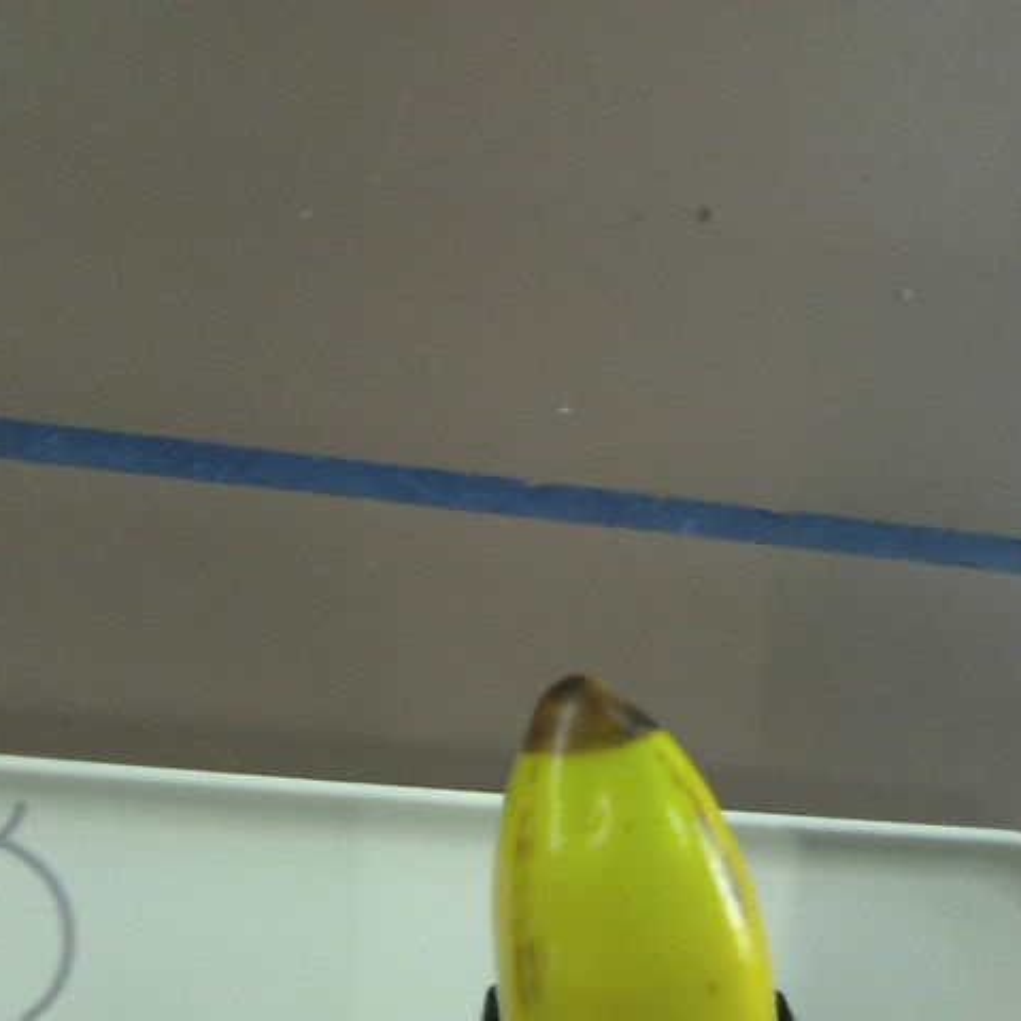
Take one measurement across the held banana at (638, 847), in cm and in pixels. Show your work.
Actual size ≈ 3.5 cm
Edges: (498, 847), (739, 847)
Size in pixels = 739 − 498 = 241 px
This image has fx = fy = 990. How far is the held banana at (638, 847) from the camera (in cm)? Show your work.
Depth = focal length × actual size ÷ size in pixels = 990 × 3.5 ÷ 241 = 14.4 cm
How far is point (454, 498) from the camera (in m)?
0.25
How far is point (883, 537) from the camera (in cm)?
26.6
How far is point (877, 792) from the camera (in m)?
0.26
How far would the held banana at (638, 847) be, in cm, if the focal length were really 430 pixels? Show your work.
Depth = focal length × actual size ÷ size in pixels = 430 × 3.5 ÷ 241 = 6.2 cm
